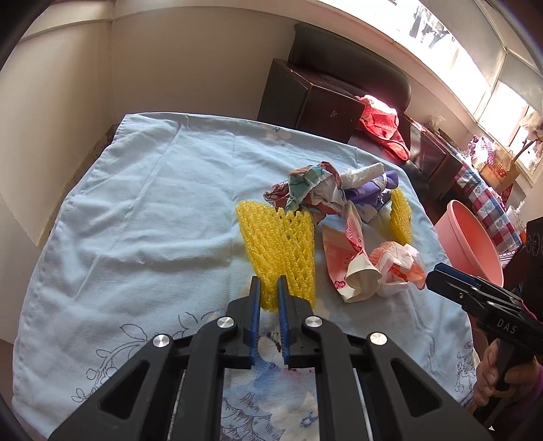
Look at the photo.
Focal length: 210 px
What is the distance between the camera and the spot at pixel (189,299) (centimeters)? Estimated at 14.0 centimeters.
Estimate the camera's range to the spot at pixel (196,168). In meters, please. Roughly 0.228 meters.
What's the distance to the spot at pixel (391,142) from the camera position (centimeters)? The depth is 77.5 centimeters.
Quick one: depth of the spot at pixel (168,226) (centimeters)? Depth: 17.4 centimeters.
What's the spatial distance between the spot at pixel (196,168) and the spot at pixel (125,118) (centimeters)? I'd say 17.0 centimeters.
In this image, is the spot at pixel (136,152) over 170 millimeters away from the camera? Yes
